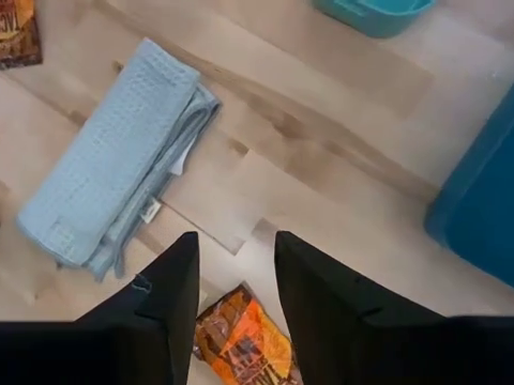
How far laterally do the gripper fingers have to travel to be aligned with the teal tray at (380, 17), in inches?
Right by 4.3 in.
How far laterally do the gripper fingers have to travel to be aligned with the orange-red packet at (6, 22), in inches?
Left by 9.1 in.
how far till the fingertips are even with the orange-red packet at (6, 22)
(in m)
0.314 m.
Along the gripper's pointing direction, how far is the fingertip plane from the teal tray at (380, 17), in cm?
17.9 cm.
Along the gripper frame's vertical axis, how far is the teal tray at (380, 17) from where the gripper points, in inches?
Up by 3.3 in.
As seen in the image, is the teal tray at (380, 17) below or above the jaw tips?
Above.
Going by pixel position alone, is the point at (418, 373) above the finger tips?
No.
